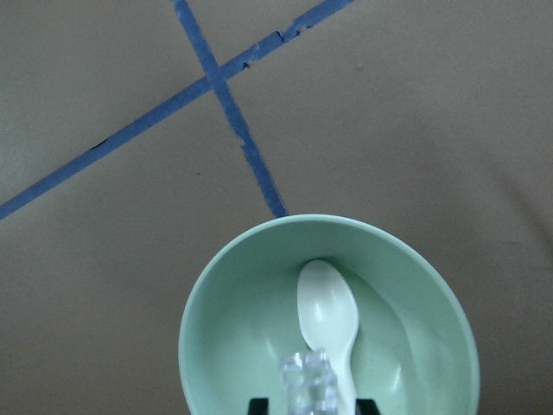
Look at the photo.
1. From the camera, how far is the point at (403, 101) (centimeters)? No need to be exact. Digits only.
22
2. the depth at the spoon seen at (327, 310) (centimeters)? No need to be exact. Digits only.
22
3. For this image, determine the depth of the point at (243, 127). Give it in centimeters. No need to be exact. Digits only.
25
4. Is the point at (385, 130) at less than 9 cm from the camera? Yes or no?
No
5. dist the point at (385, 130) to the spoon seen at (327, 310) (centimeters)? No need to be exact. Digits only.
10
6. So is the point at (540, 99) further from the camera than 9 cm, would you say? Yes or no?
Yes
